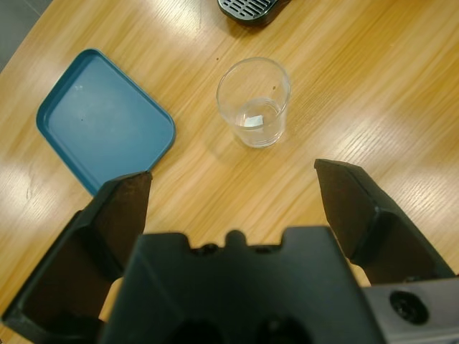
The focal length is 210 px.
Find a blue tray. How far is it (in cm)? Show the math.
Location: (109, 132)
Edge pixels: (66, 164), (138, 86)
Size in pixels = sqrt((138 - 66)**2 + (164 - 86)**2) = 106 px
Real size ~ 17.4 cm
Distance from the camera = focal length * real size / size in pixels = 210 * 17.4 / 106 = 34.5 cm
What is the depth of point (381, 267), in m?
0.076
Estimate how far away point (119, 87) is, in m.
0.340
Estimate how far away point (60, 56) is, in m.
0.375
